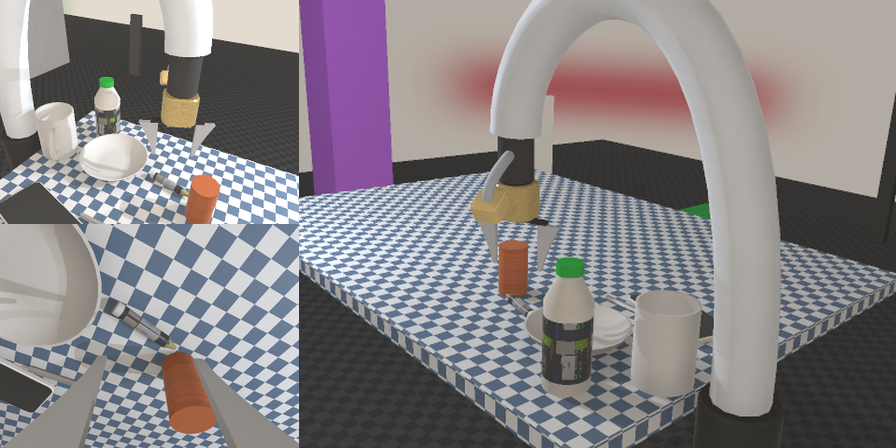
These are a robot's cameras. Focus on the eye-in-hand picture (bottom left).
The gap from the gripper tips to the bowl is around 13.9 centimeters.
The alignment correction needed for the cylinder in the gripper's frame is 3.5 centimeters right and 5.0 centimeters down.
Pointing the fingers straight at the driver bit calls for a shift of 12.5 centimeters left and 8.3 centimeters down.
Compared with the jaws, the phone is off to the left.
